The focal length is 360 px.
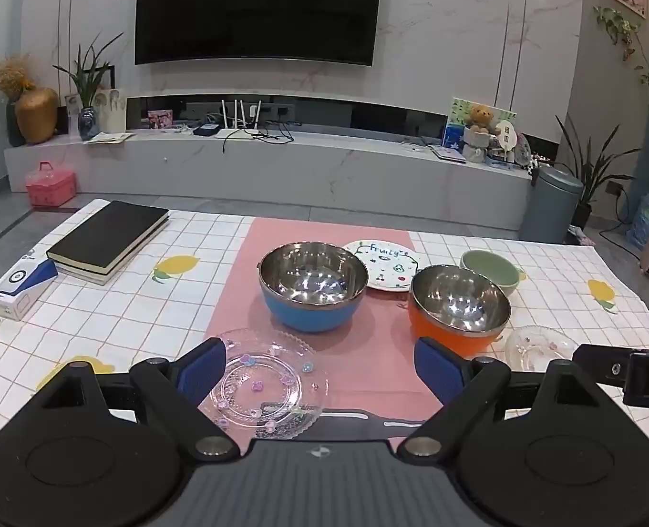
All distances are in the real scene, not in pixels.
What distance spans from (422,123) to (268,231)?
1.48m

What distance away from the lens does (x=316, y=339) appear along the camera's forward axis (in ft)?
1.41

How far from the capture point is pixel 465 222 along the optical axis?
68.97 inches

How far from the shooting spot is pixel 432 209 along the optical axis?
1722 millimetres

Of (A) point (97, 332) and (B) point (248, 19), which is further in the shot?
(B) point (248, 19)

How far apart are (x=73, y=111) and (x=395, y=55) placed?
188.8 cm

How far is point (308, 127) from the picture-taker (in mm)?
1789

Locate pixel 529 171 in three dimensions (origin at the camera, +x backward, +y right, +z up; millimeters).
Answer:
(-1658, 1115, 492)

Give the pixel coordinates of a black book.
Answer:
(110, 240)

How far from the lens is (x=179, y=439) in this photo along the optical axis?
6.2 centimetres

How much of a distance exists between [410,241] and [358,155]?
104.7 cm

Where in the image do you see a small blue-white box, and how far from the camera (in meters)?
[22,290], 0.378 meters

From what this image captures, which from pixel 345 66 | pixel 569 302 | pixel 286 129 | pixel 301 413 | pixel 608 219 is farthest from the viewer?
pixel 608 219

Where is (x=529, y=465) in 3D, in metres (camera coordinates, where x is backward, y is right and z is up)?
(-0.050, 0.038, -0.038)

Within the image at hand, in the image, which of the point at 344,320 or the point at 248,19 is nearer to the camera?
the point at 344,320

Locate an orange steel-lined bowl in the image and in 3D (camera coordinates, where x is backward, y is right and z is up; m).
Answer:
(458, 309), at (-0.438, 0.175, -0.060)

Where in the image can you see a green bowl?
(492,268)

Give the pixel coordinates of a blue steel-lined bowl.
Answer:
(313, 290)

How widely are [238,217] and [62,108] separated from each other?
1999mm

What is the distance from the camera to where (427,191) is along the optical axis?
1.68 metres

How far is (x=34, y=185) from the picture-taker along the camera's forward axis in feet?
4.82

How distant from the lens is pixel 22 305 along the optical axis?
0.38 metres
